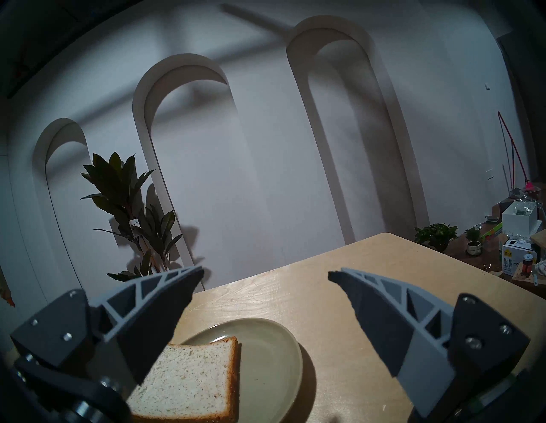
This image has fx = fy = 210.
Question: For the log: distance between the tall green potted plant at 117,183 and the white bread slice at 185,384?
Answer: Approximately 150.7 centimetres.

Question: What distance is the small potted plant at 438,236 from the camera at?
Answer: Approximately 138.5 centimetres.

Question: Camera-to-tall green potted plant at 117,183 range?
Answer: Approximately 130.6 centimetres.

